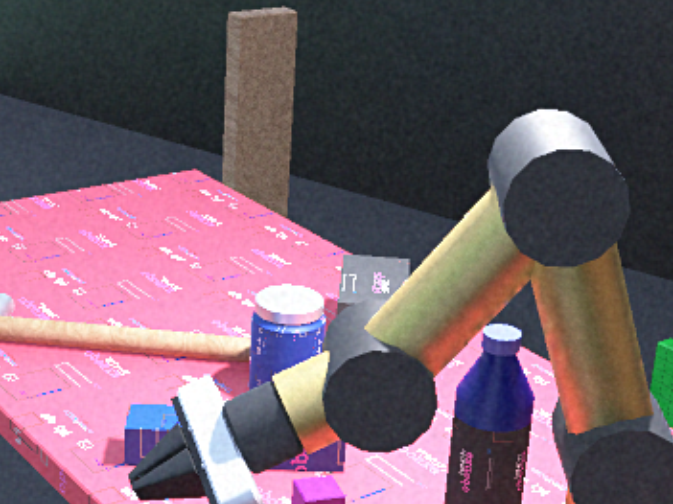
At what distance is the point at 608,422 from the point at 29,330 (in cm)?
66.2

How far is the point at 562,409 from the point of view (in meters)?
0.979

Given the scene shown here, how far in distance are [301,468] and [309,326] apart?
0.143 metres

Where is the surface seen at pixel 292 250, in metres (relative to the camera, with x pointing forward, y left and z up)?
(1.692, 0.053, 0.002)

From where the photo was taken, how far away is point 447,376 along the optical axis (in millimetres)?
1403

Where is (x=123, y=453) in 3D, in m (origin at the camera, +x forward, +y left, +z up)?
(1.226, 0.185, -0.175)

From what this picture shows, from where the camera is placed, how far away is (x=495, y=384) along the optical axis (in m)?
1.082

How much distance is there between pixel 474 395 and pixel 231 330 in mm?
442

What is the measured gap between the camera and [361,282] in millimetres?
1433

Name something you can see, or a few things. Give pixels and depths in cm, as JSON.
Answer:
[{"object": "jar", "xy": [284, 330], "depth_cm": 128.7}, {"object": "bottle", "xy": [489, 443], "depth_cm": 109.1}, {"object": "hammer", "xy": [91, 336], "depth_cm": 139.6}]

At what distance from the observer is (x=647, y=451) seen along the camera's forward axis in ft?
3.114

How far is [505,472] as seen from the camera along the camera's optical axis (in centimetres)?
110.2

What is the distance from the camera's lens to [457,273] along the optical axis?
93.7cm

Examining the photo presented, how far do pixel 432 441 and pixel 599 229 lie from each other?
439mm

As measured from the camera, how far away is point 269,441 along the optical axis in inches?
38.74
